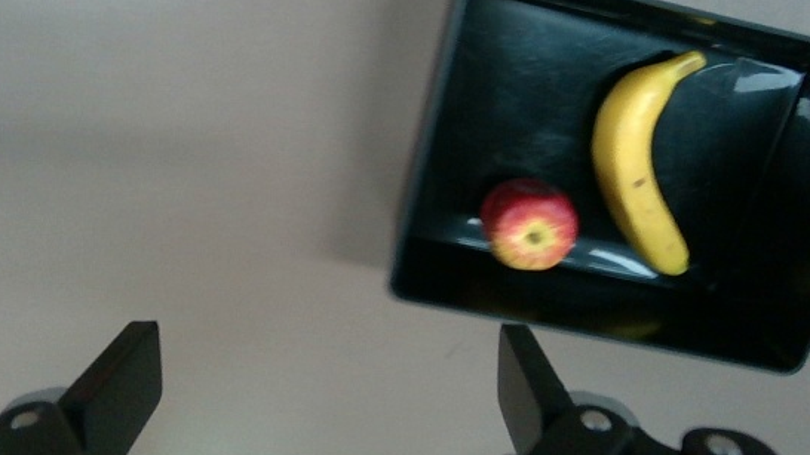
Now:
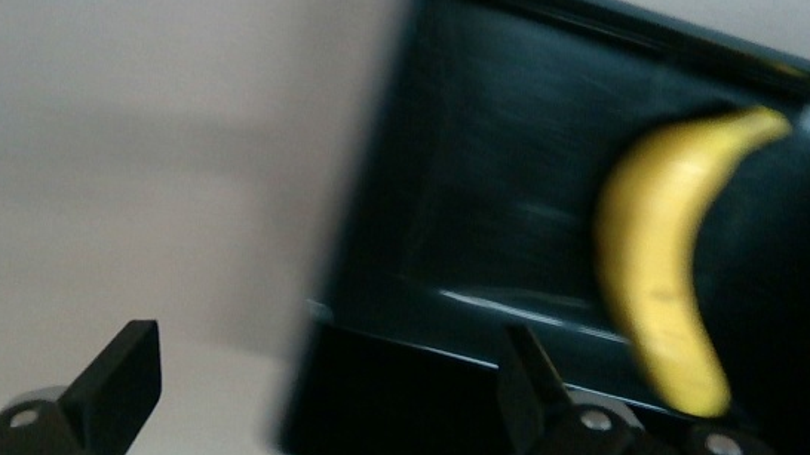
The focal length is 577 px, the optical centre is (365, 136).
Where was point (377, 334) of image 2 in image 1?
[443, 239]
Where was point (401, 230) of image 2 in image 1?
[456, 159]
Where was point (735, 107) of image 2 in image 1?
[675, 54]
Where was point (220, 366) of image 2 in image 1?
[329, 275]
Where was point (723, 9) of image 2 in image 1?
out of view
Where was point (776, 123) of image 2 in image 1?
[699, 58]
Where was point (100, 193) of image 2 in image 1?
[242, 150]
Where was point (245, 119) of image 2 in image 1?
[345, 88]
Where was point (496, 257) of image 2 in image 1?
[523, 173]
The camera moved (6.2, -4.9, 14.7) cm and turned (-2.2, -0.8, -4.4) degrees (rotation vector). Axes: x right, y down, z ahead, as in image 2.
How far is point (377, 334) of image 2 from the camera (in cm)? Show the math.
Match in image 1: (443, 239)
Lens distortion: small
Without the rotation = (443, 239) rotated by (2.2, 0.8, 4.4) degrees = (443, 222)
Parallax in y = 222 - 334 = -112 px
Pixels from centre = 222 - 136 = 86 px
Depth = (focal length · move down - pixels from centre · move ahead) / parallax = (577 · (-4.9) - 86 · 14.7) / (-112) = (-2827.3 - 1264.2) / (-112) = -4091.5 / (-112) = 36.5 cm
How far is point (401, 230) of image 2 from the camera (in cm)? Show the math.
Match in image 1: (456, 159)
Lens distortion: small
Without the rotation = (456, 159) rotated by (2.2, 0.8, 4.4) degrees = (463, 144)
Parallax in y = 144 - 230 = -86 px
Pixels from centre = 144 - 136 = 8 px
Depth = (focal length · move down - pixels from centre · move ahead) / parallax = (577 · (-4.9) - 8 · 14.7) / (-86) = (-2827.3 - 117.6) / (-86) = -2944.9 / (-86) = 34.2 cm
